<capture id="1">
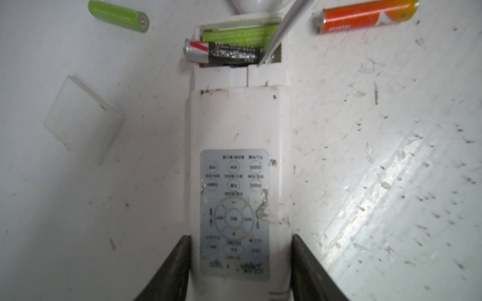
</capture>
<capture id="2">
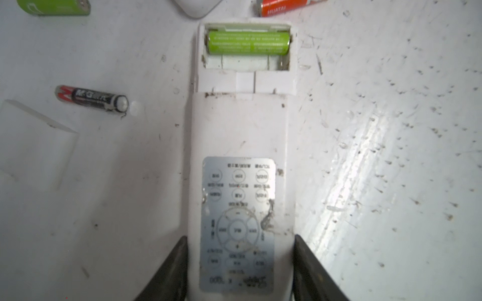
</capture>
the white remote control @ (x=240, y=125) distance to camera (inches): 3.3
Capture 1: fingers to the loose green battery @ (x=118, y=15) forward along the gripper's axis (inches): 3.0
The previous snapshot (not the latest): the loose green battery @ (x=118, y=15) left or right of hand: left
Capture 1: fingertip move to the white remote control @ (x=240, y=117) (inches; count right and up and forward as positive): 0.0, 2.4, 0.8
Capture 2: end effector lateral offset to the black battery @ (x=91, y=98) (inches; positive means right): -3.5
